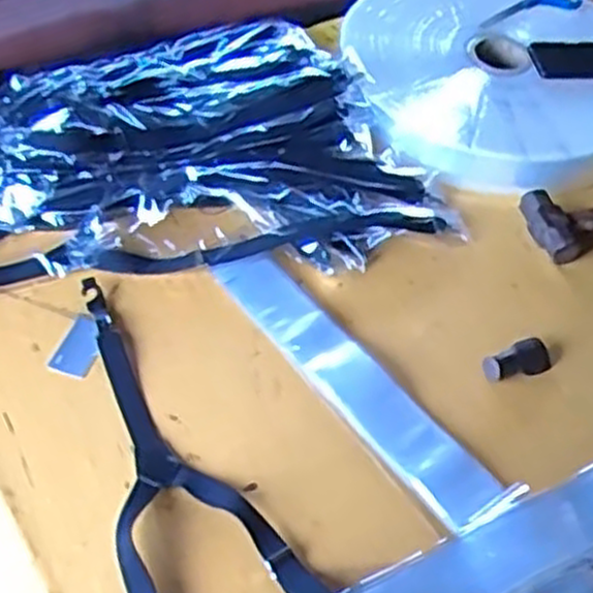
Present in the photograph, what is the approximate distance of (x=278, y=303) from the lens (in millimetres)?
906

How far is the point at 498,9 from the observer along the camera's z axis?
46.78 inches

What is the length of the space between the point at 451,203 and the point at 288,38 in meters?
0.33

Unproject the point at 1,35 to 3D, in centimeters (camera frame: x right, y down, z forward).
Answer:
(-41.8, -37.0, 122.7)

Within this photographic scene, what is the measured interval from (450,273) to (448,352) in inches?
4.67

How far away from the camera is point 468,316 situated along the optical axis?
89.8 centimetres

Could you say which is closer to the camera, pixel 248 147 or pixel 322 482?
pixel 322 482

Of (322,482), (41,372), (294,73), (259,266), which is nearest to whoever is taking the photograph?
(322,482)

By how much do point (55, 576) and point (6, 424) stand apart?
6.92 inches

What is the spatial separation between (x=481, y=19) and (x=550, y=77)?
0.514ft

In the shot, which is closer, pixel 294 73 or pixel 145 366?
pixel 145 366

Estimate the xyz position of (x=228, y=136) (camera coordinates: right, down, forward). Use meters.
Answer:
(-0.081, -0.194, 1.019)

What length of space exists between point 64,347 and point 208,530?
25.7 centimetres

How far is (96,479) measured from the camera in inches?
30.35

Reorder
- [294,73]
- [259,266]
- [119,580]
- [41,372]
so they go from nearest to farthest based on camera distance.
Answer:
[119,580], [41,372], [259,266], [294,73]

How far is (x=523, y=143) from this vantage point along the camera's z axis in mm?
1018

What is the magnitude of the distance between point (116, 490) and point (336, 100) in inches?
22.03

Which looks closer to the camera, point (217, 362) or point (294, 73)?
point (217, 362)

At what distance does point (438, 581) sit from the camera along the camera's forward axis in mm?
703

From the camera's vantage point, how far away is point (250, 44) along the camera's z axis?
44.72 inches

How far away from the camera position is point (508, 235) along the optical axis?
0.99 m

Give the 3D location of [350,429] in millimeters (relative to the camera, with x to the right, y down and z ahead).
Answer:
(55, 134, 812)

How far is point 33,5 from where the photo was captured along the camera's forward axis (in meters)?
1.21
